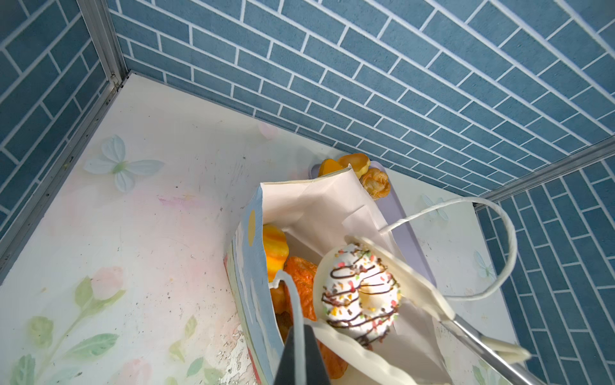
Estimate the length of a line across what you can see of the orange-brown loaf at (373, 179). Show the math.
Physical size ≈ 8.2 cm
Opposite edges: (367, 171), (386, 195)
Apparent size = √((386 - 367)² + (195 - 171)²) = 31 px
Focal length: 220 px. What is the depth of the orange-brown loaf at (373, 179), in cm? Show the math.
Distance from the camera = focal length × physical size / apparent size = 220 × 8.2 / 31 = 58.2 cm
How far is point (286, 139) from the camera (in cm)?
58.4
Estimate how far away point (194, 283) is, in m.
0.37
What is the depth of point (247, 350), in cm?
36.1
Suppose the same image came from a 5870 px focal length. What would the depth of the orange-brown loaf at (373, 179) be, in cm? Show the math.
Distance from the camera = focal length × physical size / apparent size = 5870 × 8.2 / 31 = 1552.7 cm
